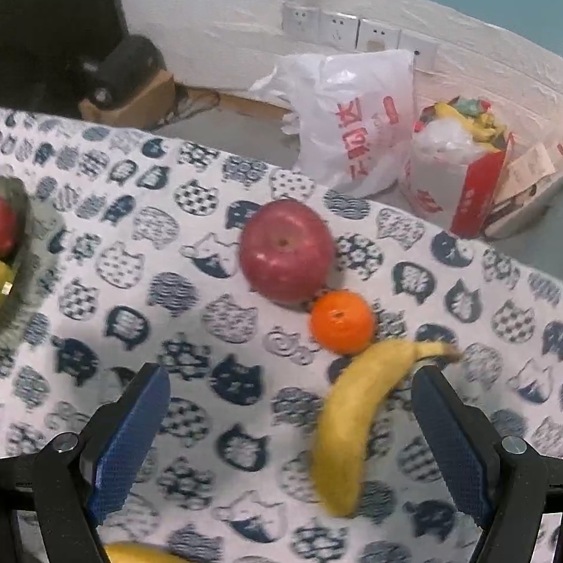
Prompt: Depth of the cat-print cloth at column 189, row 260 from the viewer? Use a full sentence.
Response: Relative to the camera, the cat-print cloth at column 189, row 260 sits at a depth of 29.8 centimeters.

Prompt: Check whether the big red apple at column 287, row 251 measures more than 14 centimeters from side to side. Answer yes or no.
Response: no

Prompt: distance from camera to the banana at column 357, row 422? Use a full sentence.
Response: The distance between the lens and the banana at column 357, row 422 is 22.8 centimeters.

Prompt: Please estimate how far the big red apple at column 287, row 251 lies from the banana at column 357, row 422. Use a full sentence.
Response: The banana at column 357, row 422 lies at a distance from the big red apple at column 287, row 251 of about 12.5 centimeters.

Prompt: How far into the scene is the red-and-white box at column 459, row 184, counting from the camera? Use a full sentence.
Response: In this image, the depth of the red-and-white box at column 459, row 184 is roughly 56.0 centimeters.

